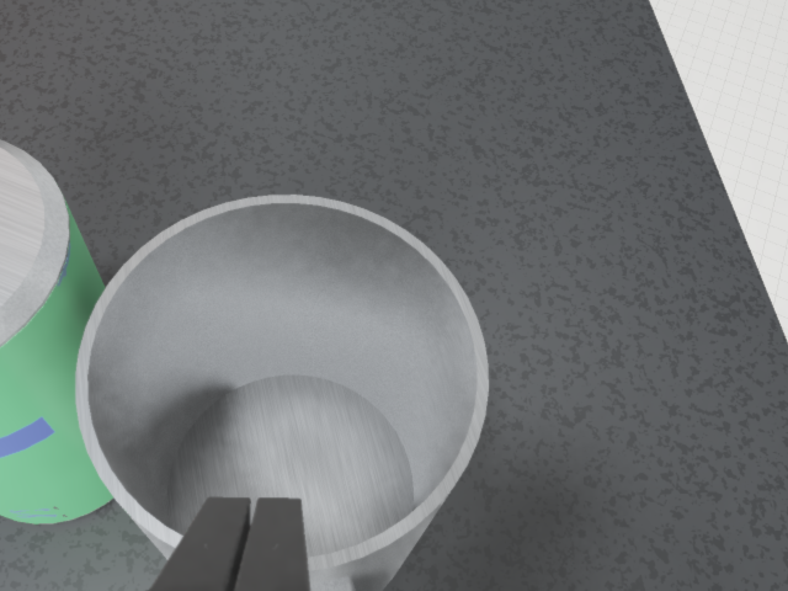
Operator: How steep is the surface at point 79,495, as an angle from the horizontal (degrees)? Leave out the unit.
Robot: 90
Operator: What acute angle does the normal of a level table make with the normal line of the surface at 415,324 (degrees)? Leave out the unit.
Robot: 90
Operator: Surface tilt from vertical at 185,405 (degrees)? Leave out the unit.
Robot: 0
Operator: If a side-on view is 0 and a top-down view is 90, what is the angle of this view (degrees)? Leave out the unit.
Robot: 60
